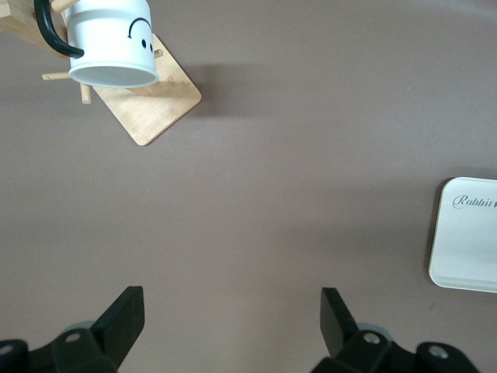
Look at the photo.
Question: Is the cup inside 0.2 m of the manipulator's finger tips?
1. No
2. Yes
Answer: 1

